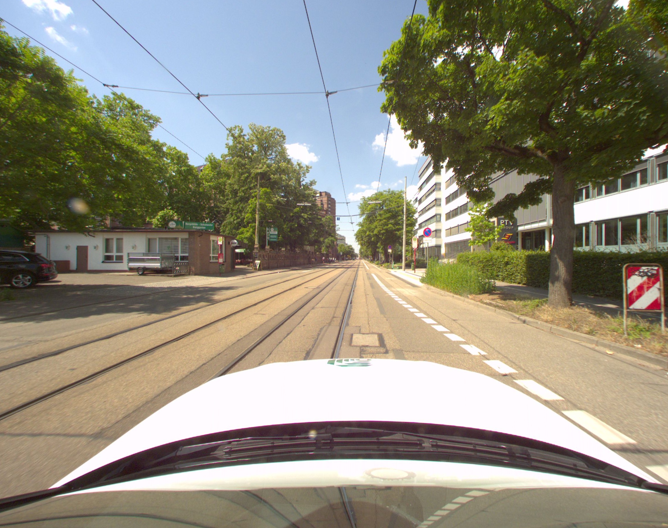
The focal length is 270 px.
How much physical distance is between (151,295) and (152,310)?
385 cm

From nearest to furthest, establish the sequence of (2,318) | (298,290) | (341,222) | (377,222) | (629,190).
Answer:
(2,318), (298,290), (629,190), (341,222), (377,222)

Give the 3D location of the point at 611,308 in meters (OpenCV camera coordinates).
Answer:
(8.02, 1.27, 7.52)

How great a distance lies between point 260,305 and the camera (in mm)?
8939

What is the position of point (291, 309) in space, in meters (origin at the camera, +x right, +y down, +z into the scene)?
(-1.25, 1.34, 8.26)

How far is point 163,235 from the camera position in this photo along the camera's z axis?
70.0ft

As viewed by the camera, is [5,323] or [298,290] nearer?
[5,323]

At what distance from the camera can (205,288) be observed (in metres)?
14.6

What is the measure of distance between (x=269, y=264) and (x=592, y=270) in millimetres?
30080

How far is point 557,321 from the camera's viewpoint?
598 cm

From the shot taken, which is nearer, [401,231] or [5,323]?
[5,323]

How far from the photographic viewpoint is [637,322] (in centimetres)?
575

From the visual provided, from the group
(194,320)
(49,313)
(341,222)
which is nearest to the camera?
(194,320)

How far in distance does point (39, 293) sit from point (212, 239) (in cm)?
1305

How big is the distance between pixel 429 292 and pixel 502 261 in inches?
262

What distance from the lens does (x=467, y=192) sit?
470 inches

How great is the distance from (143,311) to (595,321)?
1135 cm

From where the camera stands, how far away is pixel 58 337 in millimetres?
5565

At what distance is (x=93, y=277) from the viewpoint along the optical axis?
18193 mm

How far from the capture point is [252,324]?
630 centimetres

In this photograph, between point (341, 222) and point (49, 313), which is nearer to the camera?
point (49, 313)

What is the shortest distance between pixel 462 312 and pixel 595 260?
6271 mm

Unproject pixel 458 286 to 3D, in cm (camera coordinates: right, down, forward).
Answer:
(540, 93, 1155)
